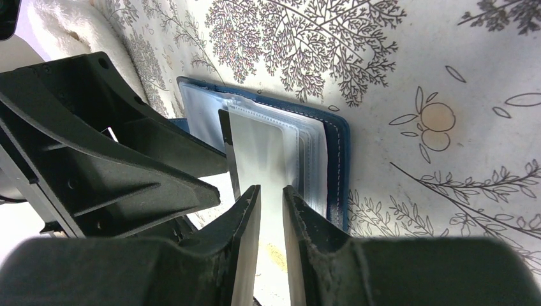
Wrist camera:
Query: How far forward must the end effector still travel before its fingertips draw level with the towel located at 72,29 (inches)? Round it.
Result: about 8 in
